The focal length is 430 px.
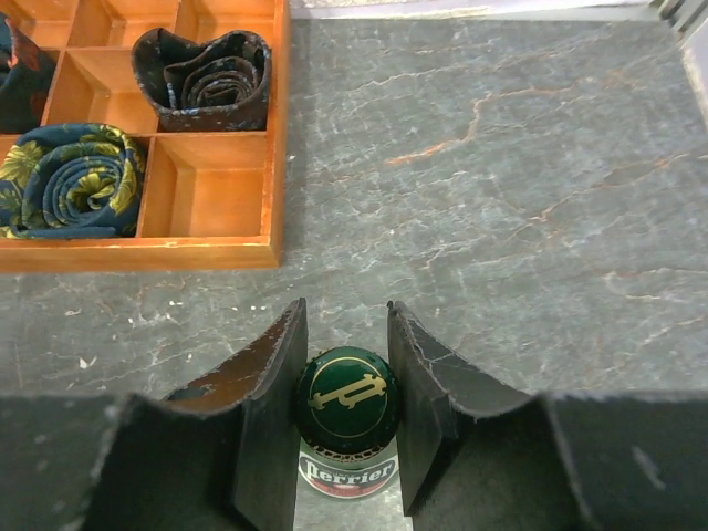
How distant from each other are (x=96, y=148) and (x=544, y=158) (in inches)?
13.85

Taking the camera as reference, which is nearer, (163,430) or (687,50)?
(163,430)

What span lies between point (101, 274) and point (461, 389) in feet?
1.068

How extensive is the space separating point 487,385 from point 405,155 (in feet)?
1.014

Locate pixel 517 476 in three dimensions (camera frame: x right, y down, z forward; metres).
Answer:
(0.016, 0.021, 0.042)

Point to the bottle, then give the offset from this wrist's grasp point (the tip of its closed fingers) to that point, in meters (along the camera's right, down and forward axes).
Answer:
(346, 398), offset (0.000, 0.017, -0.040)

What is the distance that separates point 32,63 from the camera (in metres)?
0.311

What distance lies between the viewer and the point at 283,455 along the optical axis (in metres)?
0.085

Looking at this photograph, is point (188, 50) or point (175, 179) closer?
point (188, 50)

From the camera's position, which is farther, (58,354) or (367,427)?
(58,354)

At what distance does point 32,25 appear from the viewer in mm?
401

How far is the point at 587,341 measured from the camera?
1.030ft

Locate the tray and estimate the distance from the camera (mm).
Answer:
[144,256], 297 mm

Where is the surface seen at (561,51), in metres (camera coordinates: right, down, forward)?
(0.198, -0.206, 0.408)

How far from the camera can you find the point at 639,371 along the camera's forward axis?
30.7 centimetres

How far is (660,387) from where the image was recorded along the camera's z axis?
303mm

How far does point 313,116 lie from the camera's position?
37.7 cm

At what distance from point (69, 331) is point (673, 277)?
0.456 meters

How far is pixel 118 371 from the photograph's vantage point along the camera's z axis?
0.987ft
